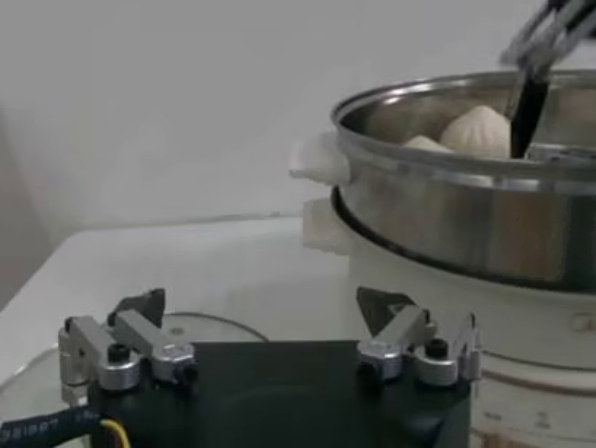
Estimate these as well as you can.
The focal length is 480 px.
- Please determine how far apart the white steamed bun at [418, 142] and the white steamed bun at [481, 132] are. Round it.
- Estimated: 0.10 meters.
